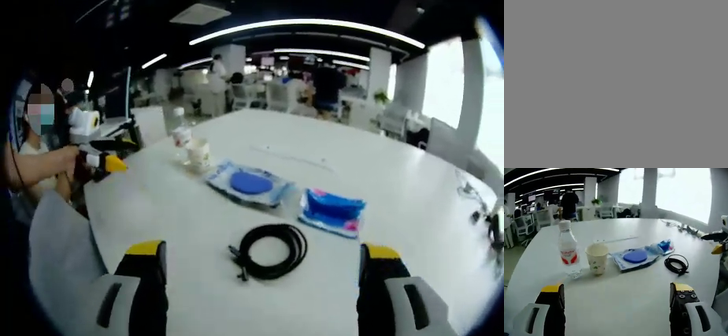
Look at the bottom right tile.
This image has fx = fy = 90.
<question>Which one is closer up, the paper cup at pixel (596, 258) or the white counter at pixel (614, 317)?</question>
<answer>It looks like the white counter is nearer.</answer>
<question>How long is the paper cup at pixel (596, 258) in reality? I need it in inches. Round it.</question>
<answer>Around 4in, longest side.</answer>
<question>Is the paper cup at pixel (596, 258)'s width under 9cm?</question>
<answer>yes</answer>
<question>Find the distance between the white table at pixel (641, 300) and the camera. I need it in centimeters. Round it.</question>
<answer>Depth: 21cm.</answer>
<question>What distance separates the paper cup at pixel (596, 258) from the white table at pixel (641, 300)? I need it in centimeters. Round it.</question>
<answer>Straight line: 17cm.</answer>
